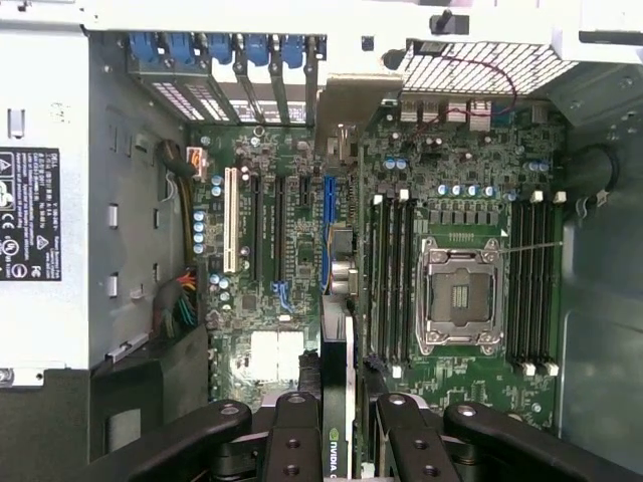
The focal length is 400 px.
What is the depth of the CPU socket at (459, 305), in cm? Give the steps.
Real span: about 8.3 cm
Edges: (459, 249), (459, 344)
Span in the image = 344 - 249 = 95 px
Depth = focal length * real span / span in the image = 400 * 8.3 / 95 = 34.9 cm
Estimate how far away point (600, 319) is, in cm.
30.1
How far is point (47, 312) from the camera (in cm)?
19.1
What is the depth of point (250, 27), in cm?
18.5
